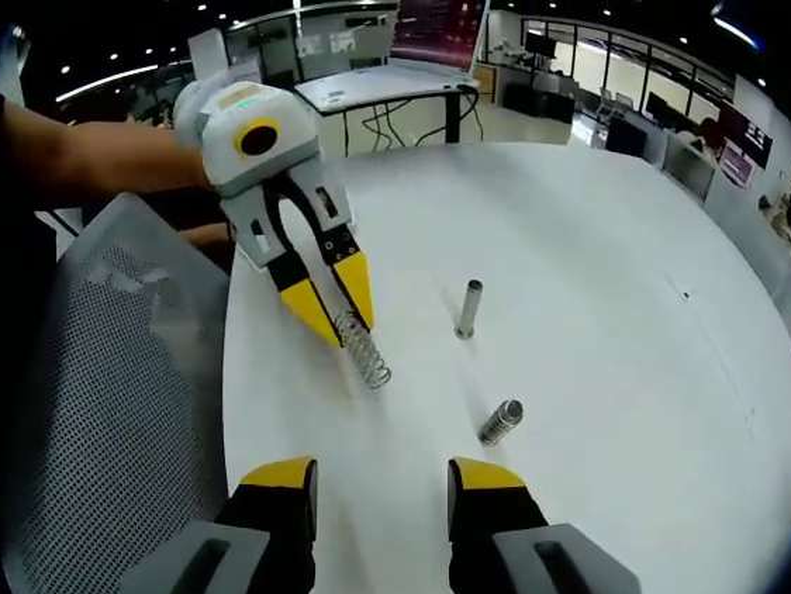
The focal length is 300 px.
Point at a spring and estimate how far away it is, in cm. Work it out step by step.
Pixel: (358, 344)
Edge pixels: (341, 314), (383, 385)
Span in pixels = √((383 − 341)² + (385 − 314)²) = 82 px
True span ≈ 5.1 cm
Distance = focal length × true span / span in pixels = 300 × 5.1 / 82 = 18.7 cm
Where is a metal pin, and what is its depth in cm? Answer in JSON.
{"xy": [475, 289], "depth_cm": 20.0}
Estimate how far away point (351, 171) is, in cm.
45.7
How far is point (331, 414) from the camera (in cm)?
21.7
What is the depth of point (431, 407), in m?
0.212
